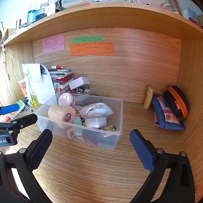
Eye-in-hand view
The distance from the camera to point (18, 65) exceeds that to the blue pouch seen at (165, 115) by 6.7 centimeters.
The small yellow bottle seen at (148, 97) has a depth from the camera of 37.9 centimeters.
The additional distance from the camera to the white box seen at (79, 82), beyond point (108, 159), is 18.1 centimeters.
